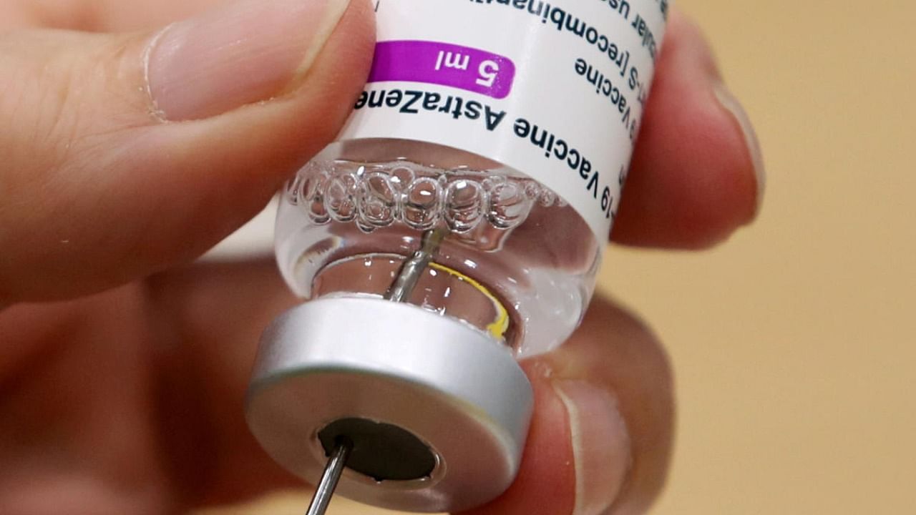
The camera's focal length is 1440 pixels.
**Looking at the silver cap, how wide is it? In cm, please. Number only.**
2.0

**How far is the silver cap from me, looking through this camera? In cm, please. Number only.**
10.2

